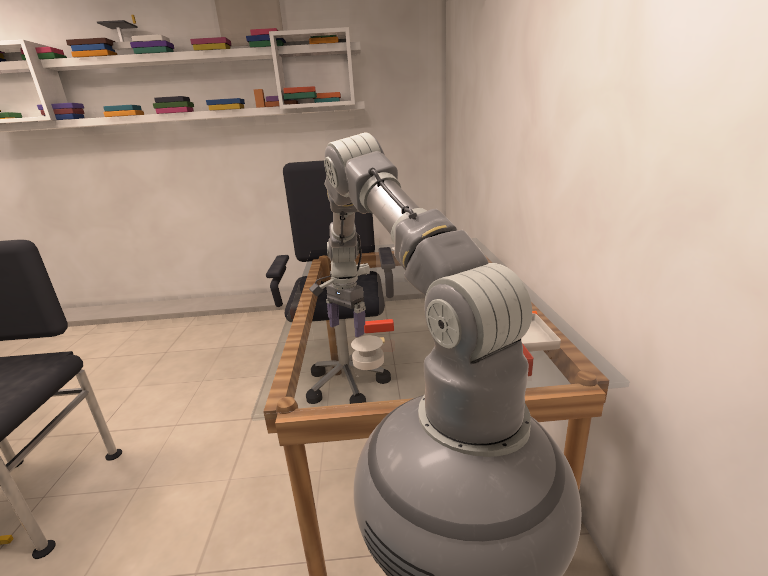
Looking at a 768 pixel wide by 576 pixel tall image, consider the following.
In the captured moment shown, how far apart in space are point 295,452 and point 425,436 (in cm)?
62.7

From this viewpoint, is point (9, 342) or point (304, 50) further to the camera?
point (9, 342)

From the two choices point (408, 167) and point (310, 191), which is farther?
point (408, 167)

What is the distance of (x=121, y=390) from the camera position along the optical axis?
2448 mm

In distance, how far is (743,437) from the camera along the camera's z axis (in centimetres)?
80.0

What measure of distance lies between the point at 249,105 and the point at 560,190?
257.5 centimetres

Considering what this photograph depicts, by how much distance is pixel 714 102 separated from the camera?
0.806 metres

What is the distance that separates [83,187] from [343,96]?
7.313 ft

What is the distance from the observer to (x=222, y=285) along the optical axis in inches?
142.96

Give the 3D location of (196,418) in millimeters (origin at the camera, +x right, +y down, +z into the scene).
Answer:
(-1012, 704, 2163)

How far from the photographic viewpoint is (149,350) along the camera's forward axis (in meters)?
2.890

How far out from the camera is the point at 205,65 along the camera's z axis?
2.980 meters

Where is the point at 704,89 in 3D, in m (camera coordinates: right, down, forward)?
(0.661, -0.409, 0.826)

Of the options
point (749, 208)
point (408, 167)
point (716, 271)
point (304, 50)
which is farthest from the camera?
point (408, 167)

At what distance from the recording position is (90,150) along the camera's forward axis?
3146 mm

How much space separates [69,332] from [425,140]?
328.3 cm

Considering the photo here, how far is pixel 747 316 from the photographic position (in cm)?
77.1

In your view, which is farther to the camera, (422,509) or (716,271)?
(716,271)

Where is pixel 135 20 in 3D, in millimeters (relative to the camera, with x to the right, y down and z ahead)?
(-1667, -1794, 2688)

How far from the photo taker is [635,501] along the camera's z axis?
1.163 m

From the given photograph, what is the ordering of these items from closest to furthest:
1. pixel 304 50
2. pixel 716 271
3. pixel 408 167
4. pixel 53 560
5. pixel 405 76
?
pixel 716 271
pixel 53 560
pixel 304 50
pixel 405 76
pixel 408 167

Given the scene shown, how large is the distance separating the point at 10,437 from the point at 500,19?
326.3cm

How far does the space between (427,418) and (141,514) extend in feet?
5.393
